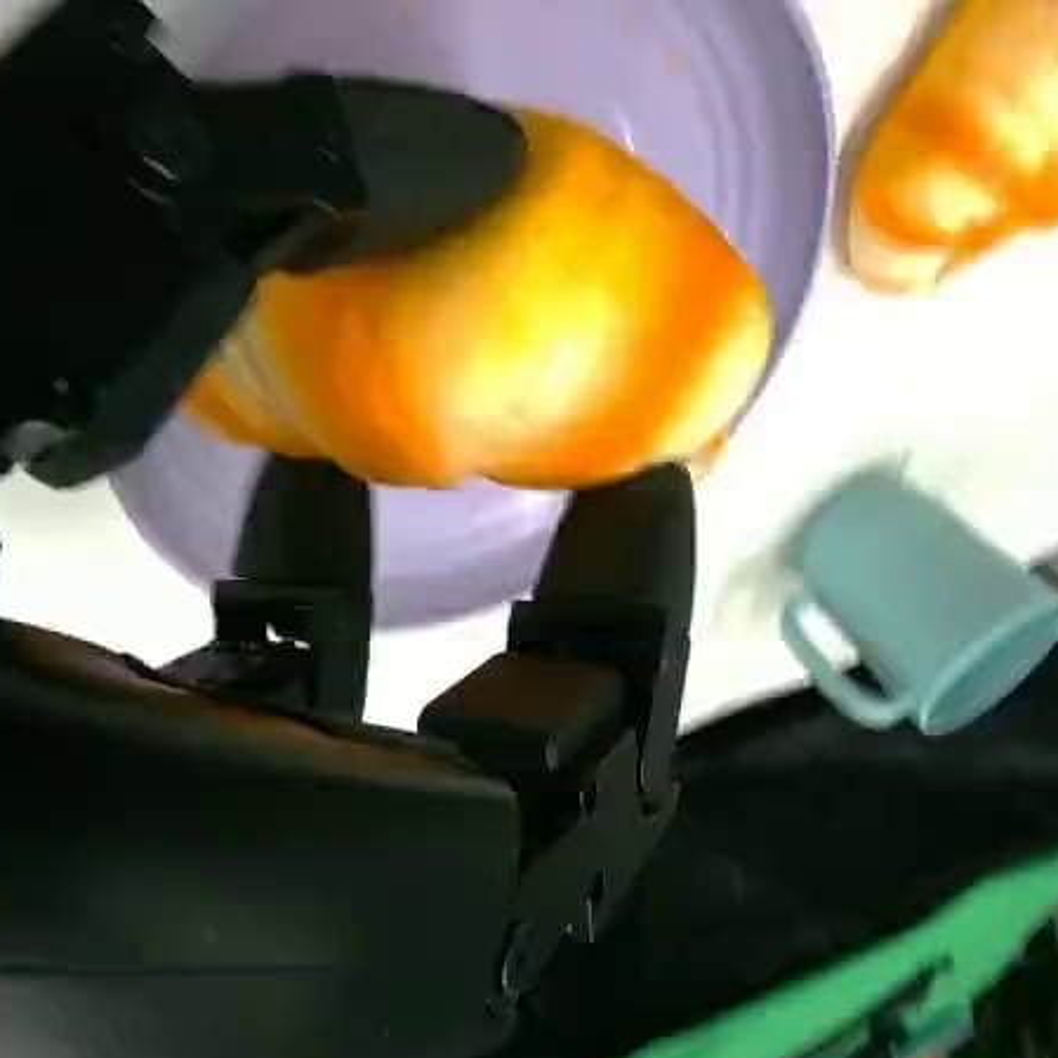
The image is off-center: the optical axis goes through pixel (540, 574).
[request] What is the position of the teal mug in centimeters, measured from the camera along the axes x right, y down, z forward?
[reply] (15.7, 1.6, 36.0)
